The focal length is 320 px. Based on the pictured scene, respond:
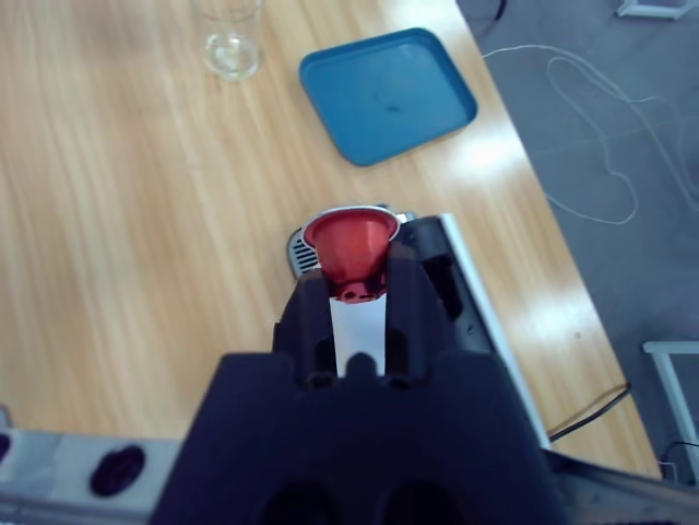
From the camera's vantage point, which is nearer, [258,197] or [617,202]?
[258,197]

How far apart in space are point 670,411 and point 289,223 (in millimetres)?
2061

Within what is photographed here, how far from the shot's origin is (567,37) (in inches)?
72.59

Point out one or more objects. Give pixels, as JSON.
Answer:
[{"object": "small red coffee capsule", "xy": [351, 249]}]

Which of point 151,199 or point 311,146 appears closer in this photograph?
point 151,199

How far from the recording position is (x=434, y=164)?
0.462m

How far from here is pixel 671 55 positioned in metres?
2.149

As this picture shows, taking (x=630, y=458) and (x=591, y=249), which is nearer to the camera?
(x=630, y=458)

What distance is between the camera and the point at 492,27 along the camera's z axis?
1684 mm

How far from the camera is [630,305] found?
61.53 inches

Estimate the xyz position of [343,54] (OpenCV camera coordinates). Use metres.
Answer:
(-0.021, -0.313, 0.453)

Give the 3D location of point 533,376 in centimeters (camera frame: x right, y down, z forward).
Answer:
(23.5, 13.3, 43.5)

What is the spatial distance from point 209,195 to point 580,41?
2.487 m

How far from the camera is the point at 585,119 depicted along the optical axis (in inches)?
68.45

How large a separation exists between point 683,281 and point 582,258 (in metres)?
0.709

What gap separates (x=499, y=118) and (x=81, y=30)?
0.574 m

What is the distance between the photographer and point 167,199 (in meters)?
0.357

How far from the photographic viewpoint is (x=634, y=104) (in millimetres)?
1888
